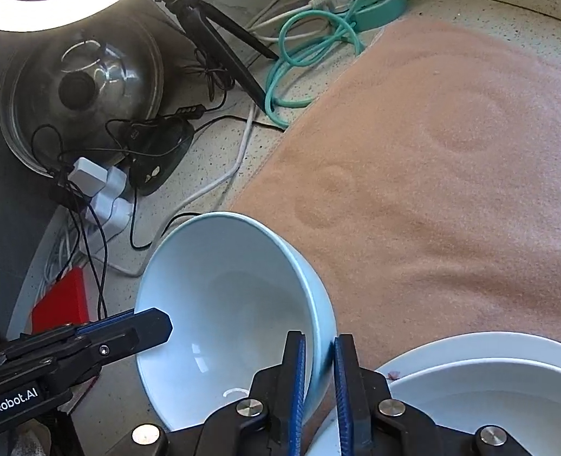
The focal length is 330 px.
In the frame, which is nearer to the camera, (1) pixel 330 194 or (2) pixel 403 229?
(2) pixel 403 229

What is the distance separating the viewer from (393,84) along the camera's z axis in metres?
0.27

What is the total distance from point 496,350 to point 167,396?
16.9 cm

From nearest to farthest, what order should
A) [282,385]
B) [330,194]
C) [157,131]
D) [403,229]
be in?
[282,385]
[403,229]
[330,194]
[157,131]

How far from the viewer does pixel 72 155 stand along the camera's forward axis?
0.40 meters

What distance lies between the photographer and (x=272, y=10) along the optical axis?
442 millimetres

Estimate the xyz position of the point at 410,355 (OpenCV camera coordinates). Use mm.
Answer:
(67, 66, 154)

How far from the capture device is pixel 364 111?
268 mm

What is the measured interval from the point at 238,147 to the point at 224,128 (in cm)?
5.4

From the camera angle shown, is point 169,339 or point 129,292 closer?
point 169,339

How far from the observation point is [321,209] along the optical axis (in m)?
0.26

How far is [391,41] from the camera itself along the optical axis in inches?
11.15

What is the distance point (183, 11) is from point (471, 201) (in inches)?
13.58

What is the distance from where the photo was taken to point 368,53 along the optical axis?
0.942 feet

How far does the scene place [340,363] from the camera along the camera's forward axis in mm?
98

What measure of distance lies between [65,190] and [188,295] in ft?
1.23

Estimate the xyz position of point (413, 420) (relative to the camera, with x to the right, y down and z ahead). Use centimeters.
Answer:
(3.2, 4.7, 6.7)

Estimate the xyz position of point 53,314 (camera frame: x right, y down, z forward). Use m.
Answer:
(-0.390, 0.135, 0.458)

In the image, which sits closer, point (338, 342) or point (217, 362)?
point (338, 342)

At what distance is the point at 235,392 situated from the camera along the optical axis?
155 millimetres

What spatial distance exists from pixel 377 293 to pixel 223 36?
0.37 m

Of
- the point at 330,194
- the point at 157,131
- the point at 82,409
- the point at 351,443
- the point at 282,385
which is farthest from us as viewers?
the point at 157,131

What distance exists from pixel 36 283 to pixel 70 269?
0.23m
